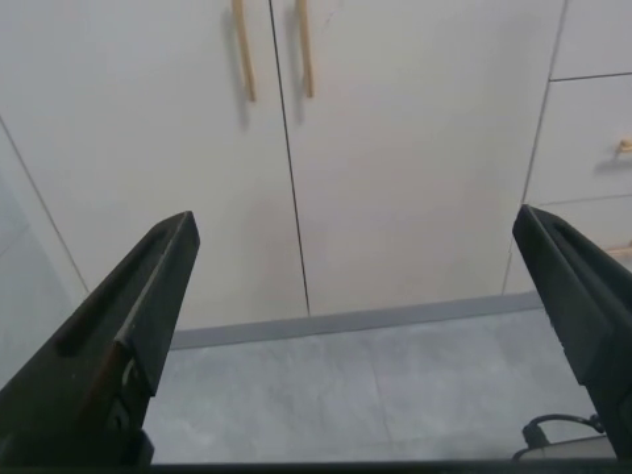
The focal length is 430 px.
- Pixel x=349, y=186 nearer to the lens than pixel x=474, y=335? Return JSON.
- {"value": true}
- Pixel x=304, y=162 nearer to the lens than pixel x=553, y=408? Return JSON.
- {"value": true}
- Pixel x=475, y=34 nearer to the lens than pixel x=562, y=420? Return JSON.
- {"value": true}
